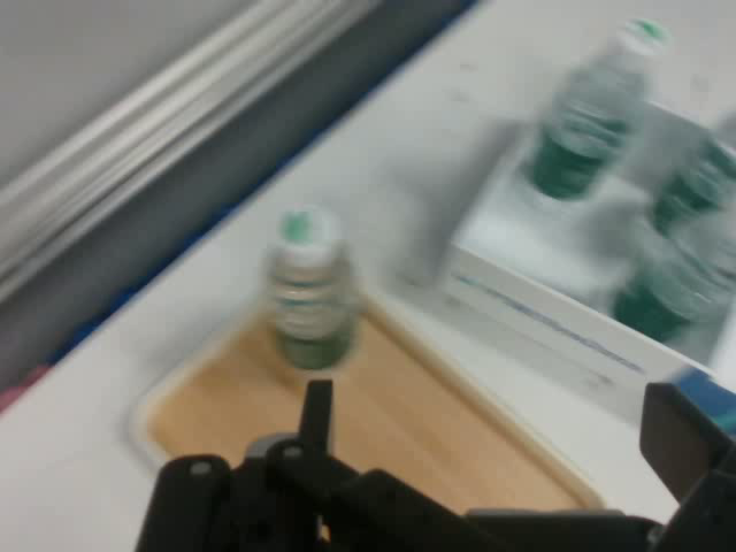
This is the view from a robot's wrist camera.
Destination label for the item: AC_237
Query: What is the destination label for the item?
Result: The destination label is AC_237.
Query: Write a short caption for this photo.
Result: A bottle stands on a wooden tray beside a white box holding more bottles.
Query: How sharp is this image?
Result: The image is quite blurry, with soft edges on the bottles and the tray.
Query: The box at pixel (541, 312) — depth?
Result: It's roughly 50.9 centimeters from the lens.
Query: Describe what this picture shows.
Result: A robot gripper's dark fingers appear at the bottom edge, above a white surface with a bottle on a wooden tray and several similar bottles in a white box.
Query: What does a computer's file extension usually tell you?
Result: It usually tells you what type of file it is, such as a text document or an image.
